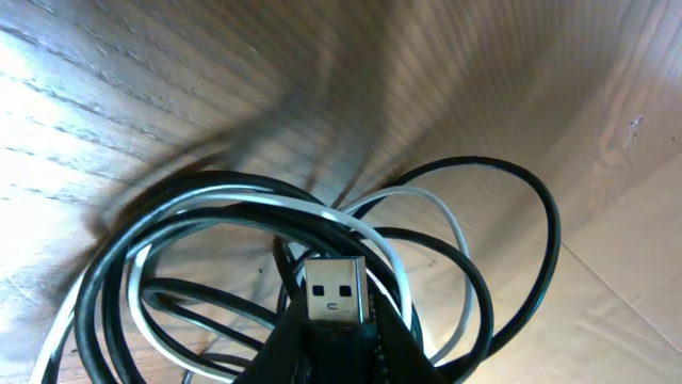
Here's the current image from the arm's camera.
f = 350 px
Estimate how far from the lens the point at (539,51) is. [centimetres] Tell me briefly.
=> Relative to the camera, the point at (539,51) sits at a depth of 15.6 centimeters.
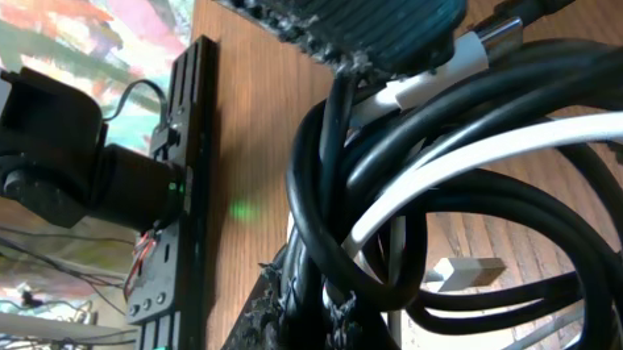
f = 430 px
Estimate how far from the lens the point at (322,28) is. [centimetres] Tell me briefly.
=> Relative to the camera, the point at (322,28) sits at a depth of 6.6 centimeters.
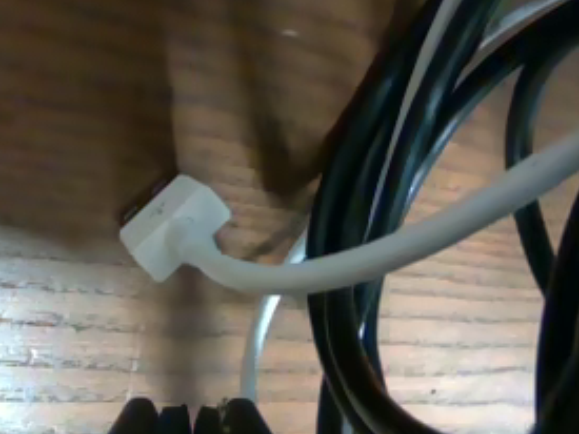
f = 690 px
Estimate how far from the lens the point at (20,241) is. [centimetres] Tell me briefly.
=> Relative to the camera, the point at (20,241) sits at a depth of 10.0 centimeters.
